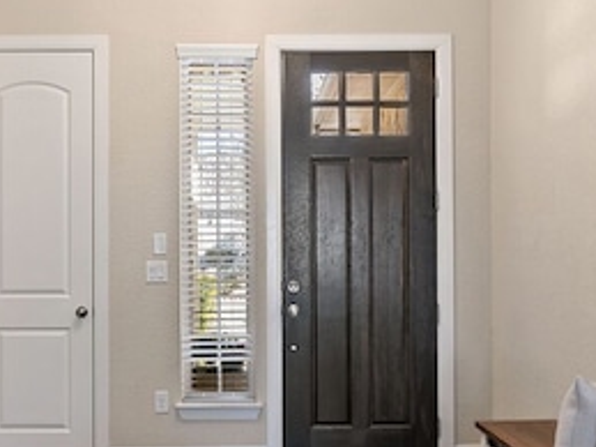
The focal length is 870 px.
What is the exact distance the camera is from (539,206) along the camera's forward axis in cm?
420

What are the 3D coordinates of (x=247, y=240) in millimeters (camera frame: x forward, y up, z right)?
(4880, -100, -288)

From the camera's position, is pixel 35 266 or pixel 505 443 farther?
pixel 35 266

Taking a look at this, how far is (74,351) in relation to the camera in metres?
4.79

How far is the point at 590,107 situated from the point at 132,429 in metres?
2.92

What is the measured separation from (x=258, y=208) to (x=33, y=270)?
4.29 ft

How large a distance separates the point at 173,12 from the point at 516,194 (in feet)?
6.97

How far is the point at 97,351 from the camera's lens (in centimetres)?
477

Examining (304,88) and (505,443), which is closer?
(505,443)

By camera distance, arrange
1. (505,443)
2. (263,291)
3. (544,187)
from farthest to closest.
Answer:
(263,291), (544,187), (505,443)

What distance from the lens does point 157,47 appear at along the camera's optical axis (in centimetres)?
490

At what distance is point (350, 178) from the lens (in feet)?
16.1

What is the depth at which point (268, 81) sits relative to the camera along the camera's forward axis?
489cm

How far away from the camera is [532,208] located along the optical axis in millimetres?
4298

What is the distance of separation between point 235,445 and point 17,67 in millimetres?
2449

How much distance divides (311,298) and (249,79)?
1274 millimetres

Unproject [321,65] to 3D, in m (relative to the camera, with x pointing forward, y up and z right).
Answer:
(4.96, 0.88, 0.12)

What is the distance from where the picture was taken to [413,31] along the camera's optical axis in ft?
16.4

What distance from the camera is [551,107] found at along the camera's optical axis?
4.06 m

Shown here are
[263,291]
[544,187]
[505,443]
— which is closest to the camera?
[505,443]

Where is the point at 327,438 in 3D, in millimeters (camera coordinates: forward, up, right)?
(4864, -1216, 166)

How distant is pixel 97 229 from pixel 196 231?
55 centimetres

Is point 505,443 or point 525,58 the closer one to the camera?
point 505,443
